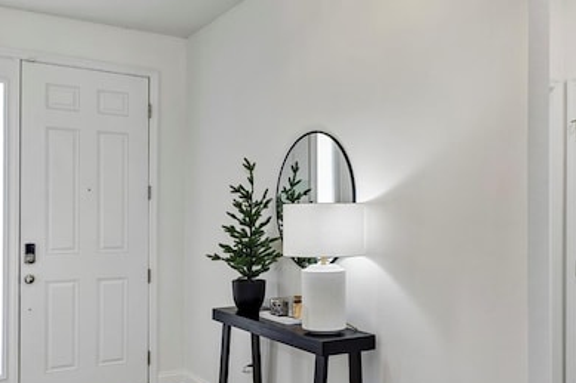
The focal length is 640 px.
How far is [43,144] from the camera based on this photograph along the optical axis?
4.22 m

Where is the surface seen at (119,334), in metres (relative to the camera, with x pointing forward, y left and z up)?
(4.45, 1.18, -1.01)

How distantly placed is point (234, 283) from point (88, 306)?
148 centimetres

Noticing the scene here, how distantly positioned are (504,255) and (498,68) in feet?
2.13

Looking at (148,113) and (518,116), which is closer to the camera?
(518,116)

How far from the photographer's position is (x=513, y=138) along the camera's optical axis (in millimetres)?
2153

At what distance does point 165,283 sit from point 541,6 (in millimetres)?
3308

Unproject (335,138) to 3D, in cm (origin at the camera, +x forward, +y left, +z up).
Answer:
(307, -23, 25)

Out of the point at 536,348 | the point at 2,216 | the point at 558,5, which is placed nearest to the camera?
the point at 536,348

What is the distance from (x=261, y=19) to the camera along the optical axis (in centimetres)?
379

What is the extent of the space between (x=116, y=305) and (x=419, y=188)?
271cm

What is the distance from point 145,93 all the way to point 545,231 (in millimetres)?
3238

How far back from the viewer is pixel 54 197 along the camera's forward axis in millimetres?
4233

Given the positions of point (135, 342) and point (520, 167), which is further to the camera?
point (135, 342)

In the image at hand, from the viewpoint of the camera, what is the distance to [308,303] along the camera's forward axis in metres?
2.72

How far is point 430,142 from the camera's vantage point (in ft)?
8.16

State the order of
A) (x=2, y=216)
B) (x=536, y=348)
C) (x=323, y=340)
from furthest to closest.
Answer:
(x=2, y=216) → (x=323, y=340) → (x=536, y=348)

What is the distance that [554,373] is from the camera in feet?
10.4

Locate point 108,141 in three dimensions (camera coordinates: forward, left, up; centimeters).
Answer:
(445, 124, 34)

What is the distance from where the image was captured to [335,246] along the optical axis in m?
2.67

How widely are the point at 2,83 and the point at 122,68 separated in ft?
2.59

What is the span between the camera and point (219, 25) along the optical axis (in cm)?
428

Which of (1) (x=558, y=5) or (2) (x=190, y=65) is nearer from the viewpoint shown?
(1) (x=558, y=5)
